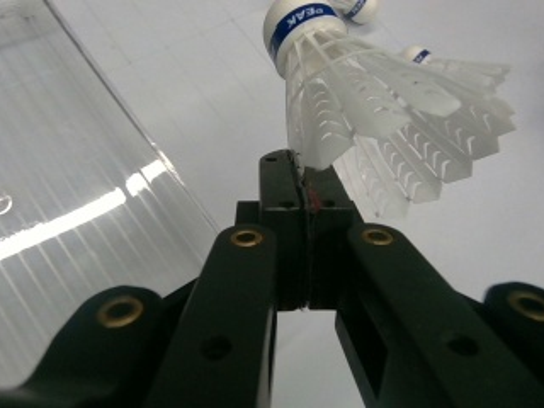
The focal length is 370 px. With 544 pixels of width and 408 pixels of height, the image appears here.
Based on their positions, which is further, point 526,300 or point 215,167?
point 215,167

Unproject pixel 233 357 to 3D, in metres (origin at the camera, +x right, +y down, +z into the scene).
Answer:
(-0.005, 0.022, 0.051)

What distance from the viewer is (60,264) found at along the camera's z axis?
20.9cm

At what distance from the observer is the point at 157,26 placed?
0.911ft

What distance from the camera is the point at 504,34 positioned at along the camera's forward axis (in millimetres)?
364

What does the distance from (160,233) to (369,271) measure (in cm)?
18.0

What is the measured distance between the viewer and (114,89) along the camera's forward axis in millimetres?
253

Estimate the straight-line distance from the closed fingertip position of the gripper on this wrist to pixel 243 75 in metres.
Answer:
0.20

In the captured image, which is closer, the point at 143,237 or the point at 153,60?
the point at 143,237

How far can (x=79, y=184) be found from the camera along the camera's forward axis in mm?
226

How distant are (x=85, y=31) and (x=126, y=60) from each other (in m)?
0.04

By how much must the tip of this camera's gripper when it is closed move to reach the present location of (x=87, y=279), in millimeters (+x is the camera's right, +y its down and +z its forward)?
(-110, 48, 102)

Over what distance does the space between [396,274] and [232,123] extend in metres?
0.21

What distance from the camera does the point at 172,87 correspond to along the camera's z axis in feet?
0.86

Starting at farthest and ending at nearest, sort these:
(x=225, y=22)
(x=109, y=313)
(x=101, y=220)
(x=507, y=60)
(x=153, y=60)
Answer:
(x=507, y=60)
(x=225, y=22)
(x=153, y=60)
(x=101, y=220)
(x=109, y=313)

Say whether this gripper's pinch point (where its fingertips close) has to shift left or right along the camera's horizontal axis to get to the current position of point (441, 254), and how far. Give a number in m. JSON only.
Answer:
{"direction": "right", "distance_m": 0.118}

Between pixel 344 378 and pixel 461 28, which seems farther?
pixel 461 28

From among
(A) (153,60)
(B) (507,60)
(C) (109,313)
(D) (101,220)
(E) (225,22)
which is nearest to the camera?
(C) (109,313)

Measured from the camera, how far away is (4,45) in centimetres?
24.5

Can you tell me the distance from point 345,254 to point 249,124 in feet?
0.66

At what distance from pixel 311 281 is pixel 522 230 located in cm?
27.6

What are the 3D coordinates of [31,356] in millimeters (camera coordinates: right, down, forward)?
(-126, 79, 191)

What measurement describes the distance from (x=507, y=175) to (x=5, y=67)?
0.38 meters

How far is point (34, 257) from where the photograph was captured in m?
0.21

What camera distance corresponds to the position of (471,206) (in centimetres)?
28.7

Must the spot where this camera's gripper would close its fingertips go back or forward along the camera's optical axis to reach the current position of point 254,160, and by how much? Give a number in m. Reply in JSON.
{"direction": "forward", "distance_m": 0.151}

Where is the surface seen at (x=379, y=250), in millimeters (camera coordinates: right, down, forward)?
(22, 10, 76)
